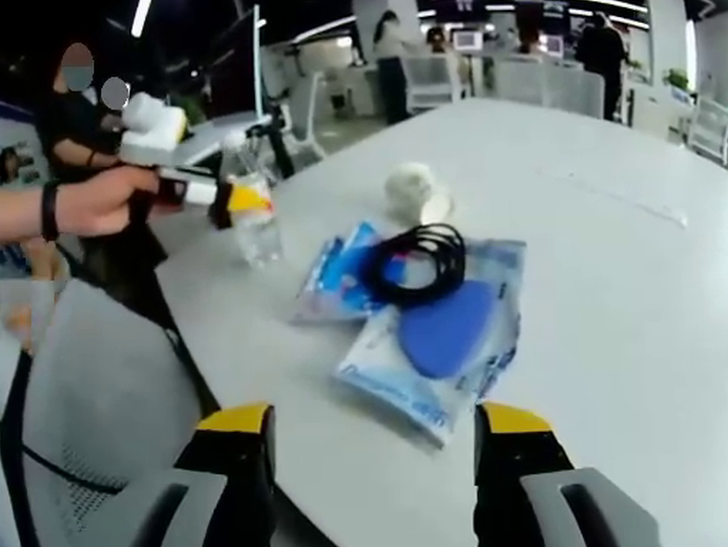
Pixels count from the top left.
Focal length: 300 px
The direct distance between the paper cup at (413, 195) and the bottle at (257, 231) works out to 19.9 cm.
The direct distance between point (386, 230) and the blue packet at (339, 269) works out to 11.4 cm.
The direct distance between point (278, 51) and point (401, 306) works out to 535.0 cm.
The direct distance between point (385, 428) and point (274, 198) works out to 48.2 cm.
